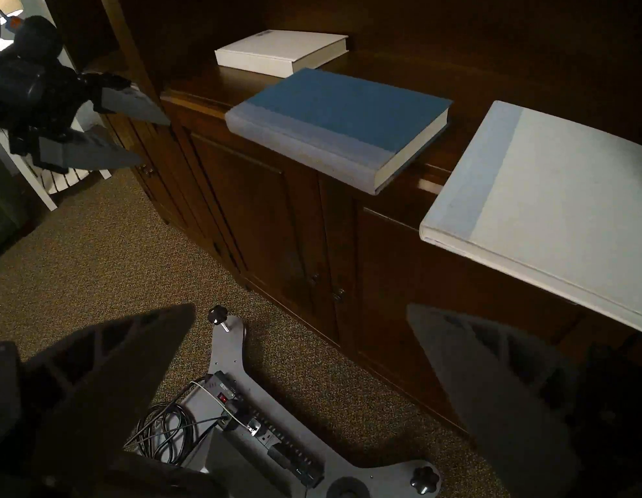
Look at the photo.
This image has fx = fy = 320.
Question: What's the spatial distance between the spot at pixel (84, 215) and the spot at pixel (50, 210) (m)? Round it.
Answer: 0.3

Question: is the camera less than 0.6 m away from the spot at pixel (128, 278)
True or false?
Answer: False.

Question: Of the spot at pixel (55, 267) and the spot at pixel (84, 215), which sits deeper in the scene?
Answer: spot at pixel (84, 215)

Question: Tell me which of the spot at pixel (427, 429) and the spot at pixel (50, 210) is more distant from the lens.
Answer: spot at pixel (50, 210)

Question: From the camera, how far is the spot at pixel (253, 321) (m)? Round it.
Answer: 1.1

